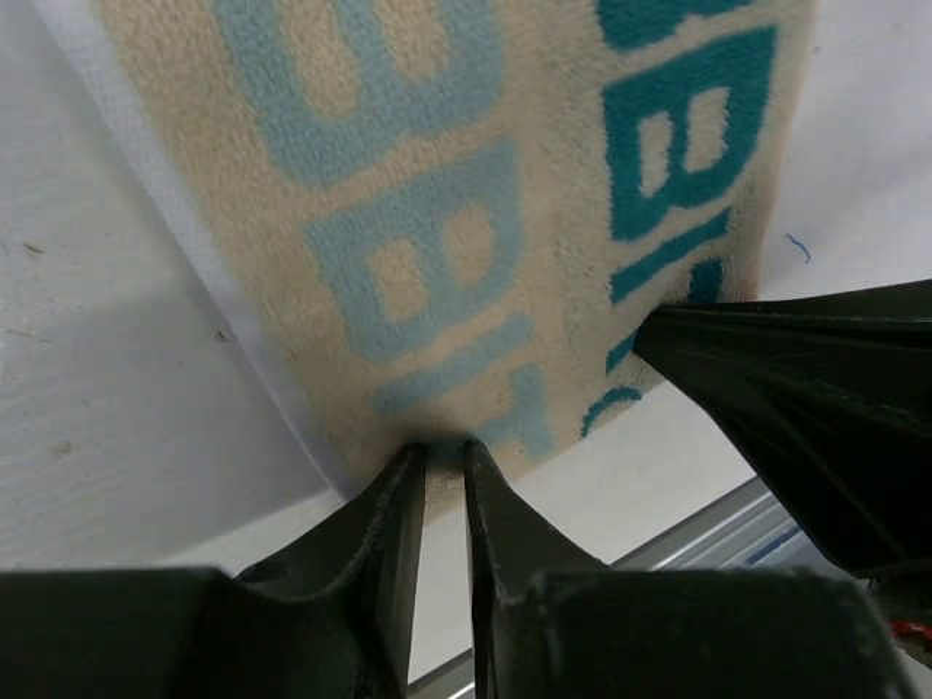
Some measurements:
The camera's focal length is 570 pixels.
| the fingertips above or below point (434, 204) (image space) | below |
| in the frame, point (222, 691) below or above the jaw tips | below |
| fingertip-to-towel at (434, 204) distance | 65 millimeters |
